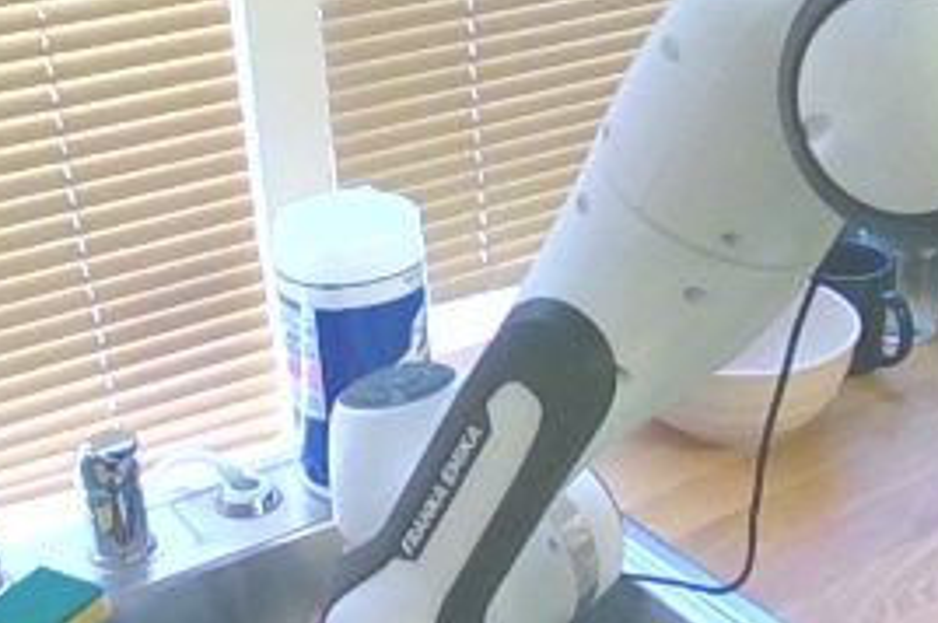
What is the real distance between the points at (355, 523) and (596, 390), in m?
0.249
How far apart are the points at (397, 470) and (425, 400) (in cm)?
4.2
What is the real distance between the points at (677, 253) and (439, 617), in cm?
20.9
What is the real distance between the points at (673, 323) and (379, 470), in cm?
24.2
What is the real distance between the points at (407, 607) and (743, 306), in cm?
21.4
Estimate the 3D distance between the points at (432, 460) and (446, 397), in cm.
13.5
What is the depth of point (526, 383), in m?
0.583
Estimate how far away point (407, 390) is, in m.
0.758
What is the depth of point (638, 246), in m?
0.564
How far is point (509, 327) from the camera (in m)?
0.588
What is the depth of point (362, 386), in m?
0.779
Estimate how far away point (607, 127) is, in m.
0.598
